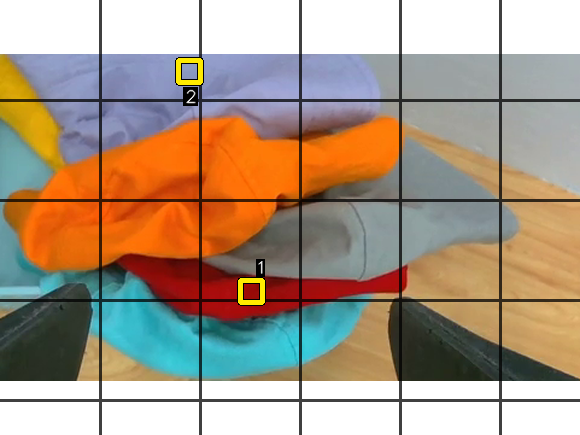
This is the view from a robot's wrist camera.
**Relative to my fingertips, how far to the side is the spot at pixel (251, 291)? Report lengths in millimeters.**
5 mm to the right

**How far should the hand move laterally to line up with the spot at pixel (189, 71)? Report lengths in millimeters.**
45 mm to the left

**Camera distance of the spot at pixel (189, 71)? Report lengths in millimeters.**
413 mm

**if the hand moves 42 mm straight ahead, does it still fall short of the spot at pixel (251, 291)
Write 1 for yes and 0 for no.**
1

